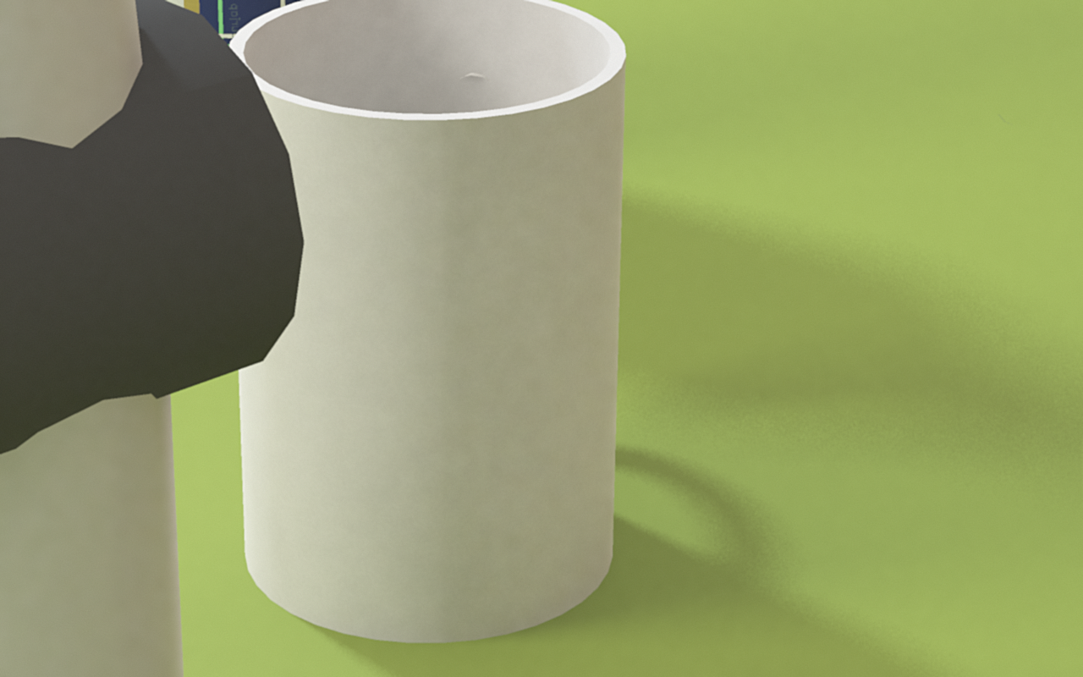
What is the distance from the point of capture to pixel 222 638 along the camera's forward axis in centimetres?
58.9

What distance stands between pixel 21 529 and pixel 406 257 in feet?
0.464

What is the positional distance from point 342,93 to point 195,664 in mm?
124

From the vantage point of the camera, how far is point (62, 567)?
1.418 feet

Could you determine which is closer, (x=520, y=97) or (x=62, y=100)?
(x=62, y=100)

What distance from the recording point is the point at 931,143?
84.4cm

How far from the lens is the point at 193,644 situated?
587 mm

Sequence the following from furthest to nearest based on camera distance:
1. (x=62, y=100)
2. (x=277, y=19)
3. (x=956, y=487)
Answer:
(x=956, y=487)
(x=277, y=19)
(x=62, y=100)

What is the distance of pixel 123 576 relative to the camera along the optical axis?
439 millimetres

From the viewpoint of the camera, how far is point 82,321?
0.409m

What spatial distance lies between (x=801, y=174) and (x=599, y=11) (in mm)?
151

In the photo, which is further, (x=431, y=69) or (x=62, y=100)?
(x=431, y=69)

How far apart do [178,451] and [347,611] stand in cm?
9.1

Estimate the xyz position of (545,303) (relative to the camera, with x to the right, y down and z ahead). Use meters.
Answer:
(0.001, -0.007, 0.565)

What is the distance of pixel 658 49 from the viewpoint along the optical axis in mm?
915

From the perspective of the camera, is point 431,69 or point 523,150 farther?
point 431,69

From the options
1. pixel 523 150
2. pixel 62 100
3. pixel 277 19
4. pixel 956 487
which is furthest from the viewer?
pixel 956 487

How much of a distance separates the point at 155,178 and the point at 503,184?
5.63 inches

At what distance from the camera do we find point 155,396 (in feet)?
1.430

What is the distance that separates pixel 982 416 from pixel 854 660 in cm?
11.7

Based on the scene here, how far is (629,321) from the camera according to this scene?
73.0 centimetres

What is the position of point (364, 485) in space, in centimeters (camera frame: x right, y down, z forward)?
(-3.5, 2.9, 57.5)

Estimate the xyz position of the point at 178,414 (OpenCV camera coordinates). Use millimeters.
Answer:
(-85, 18, 680)
